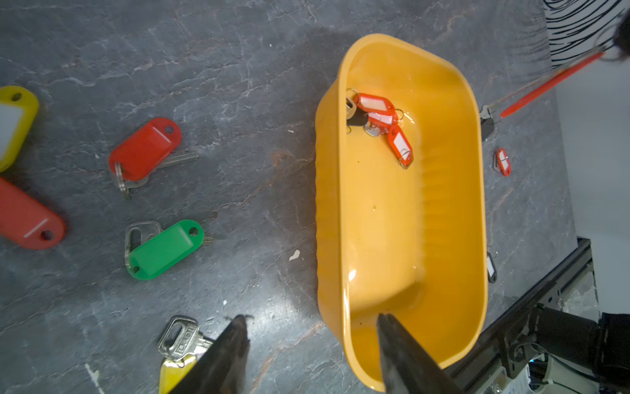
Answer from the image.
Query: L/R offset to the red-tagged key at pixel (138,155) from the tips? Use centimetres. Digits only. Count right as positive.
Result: -11.7
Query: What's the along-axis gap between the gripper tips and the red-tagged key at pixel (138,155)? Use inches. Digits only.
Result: 3.2
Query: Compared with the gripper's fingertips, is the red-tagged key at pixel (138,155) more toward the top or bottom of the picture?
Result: top
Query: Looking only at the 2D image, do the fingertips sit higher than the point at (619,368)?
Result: yes
